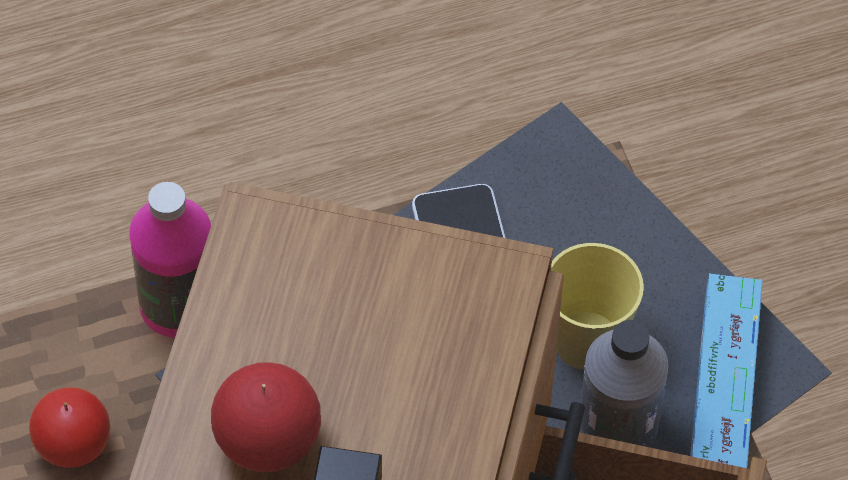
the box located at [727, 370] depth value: 2.49 m
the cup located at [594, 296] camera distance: 2.53 m
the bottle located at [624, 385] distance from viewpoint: 2.39 m
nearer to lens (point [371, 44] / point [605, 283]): point [605, 283]
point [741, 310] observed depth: 2.52 m
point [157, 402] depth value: 2.12 m
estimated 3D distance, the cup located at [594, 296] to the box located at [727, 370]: 0.13 m
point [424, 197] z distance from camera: 2.61 m
